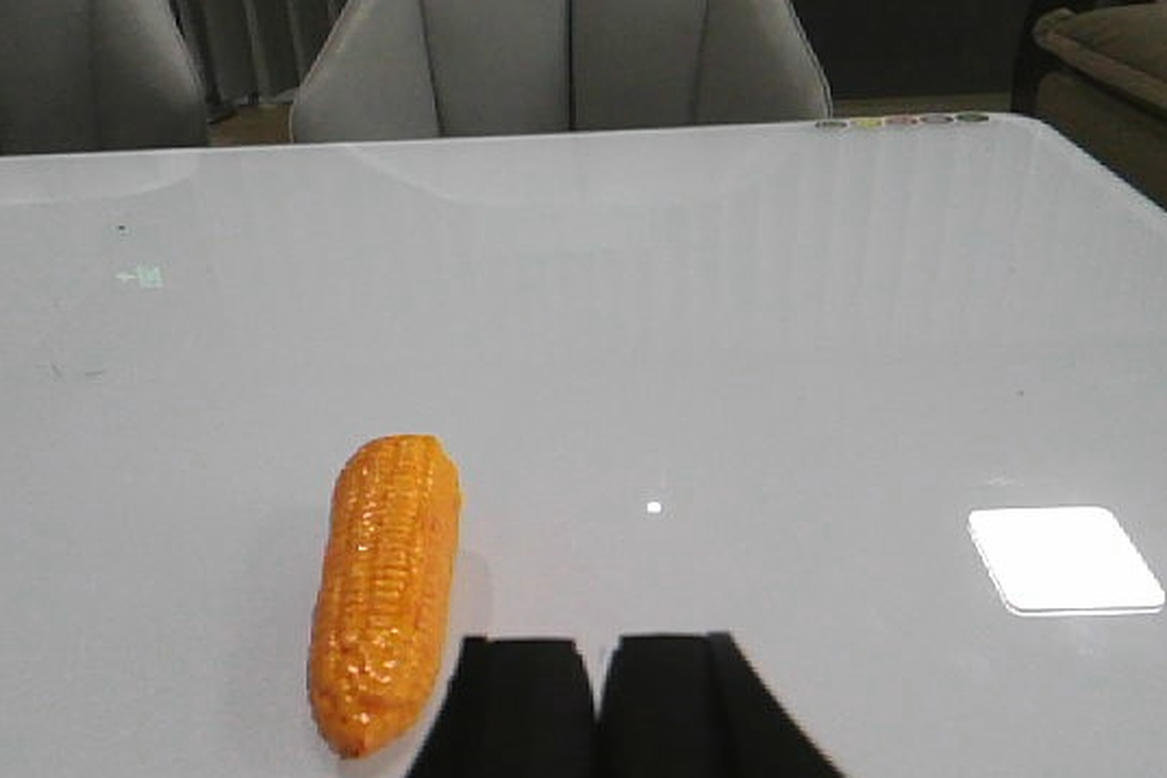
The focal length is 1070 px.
How much is the width of the corn? Measure in cm. Digits only.
3.9
Can you tell how far the corn is from the camera? Measure in cm. Digits only.
34.4
